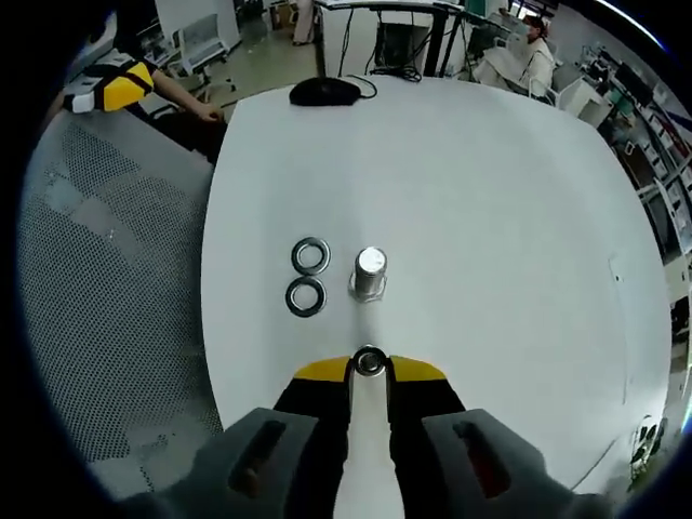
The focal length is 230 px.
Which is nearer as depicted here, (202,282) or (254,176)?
(202,282)

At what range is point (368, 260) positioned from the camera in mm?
134

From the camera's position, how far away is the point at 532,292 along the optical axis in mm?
196

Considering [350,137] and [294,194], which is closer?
[294,194]

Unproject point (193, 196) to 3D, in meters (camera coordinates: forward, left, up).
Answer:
(0.225, 0.214, 0.080)

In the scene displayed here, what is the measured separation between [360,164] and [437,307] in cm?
17.3

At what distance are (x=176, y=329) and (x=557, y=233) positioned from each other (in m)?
0.476

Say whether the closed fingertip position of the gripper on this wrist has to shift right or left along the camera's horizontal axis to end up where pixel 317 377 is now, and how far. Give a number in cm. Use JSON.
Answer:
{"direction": "left", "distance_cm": 2.9}

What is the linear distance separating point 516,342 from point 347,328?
16.7 cm

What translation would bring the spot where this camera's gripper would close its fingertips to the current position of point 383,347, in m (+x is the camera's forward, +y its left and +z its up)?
(0.051, -0.007, -0.018)

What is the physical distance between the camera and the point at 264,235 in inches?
8.39

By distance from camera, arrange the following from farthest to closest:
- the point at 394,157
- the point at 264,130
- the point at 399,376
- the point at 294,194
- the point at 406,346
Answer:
the point at 264,130 > the point at 394,157 > the point at 294,194 > the point at 406,346 > the point at 399,376

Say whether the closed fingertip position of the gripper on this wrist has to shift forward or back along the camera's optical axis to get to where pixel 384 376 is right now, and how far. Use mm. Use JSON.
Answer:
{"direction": "forward", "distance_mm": 42}

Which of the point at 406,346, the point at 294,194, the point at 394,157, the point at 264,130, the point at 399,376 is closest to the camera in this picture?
the point at 399,376

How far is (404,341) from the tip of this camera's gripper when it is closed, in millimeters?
61

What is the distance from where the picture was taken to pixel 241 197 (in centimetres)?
23.0

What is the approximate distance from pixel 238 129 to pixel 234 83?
2909 millimetres

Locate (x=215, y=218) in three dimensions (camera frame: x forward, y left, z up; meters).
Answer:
(0.220, 0.166, 0.046)

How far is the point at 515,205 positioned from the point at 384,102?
0.810 ft

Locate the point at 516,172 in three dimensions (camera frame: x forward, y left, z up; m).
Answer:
(0.256, -0.221, 0.124)

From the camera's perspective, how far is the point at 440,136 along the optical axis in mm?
270

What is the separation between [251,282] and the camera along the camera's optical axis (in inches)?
7.72

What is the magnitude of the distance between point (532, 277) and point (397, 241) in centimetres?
16.1

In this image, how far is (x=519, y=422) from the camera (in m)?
0.147

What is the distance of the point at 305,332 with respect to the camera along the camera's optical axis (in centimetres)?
18.2

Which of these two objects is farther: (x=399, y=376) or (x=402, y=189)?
(x=402, y=189)

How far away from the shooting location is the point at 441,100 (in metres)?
0.311
